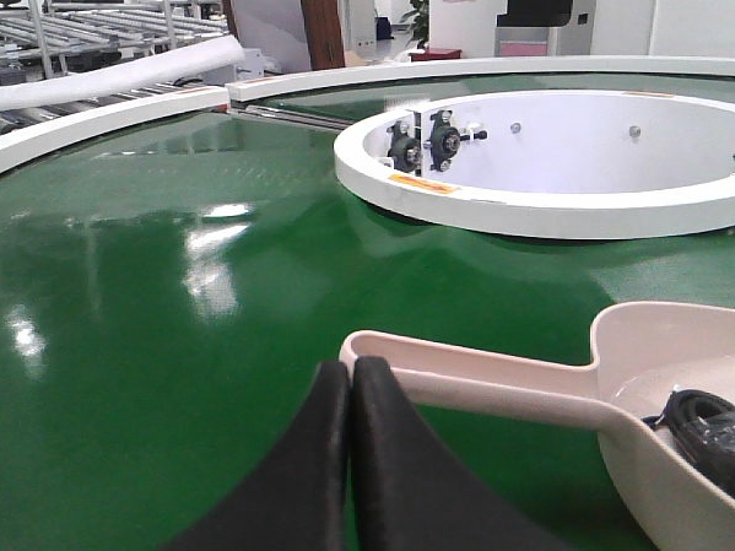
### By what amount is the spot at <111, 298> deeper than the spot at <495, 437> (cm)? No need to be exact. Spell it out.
Sixteen centimetres

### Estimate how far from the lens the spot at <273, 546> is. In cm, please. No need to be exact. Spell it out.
Six centimetres

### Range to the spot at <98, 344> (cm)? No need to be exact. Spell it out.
Forty-four centimetres

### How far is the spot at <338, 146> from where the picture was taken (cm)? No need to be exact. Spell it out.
Seventy-nine centimetres

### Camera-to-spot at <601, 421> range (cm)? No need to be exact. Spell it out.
Twenty-six centimetres

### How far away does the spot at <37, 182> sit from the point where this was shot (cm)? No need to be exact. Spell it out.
Eighty-four centimetres

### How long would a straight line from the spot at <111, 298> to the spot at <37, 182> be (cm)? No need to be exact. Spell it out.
Forty-four centimetres

